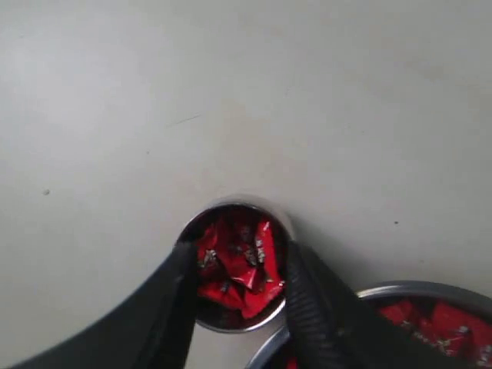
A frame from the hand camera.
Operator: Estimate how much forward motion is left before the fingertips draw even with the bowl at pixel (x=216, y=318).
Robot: 2.2 in.
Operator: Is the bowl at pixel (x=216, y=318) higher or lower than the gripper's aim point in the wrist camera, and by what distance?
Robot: Down 2.7 in.
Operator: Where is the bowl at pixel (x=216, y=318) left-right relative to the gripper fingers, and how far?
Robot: Left 0.5 in.
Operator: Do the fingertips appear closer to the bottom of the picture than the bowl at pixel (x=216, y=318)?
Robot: No.
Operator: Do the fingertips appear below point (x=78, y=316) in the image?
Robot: No.
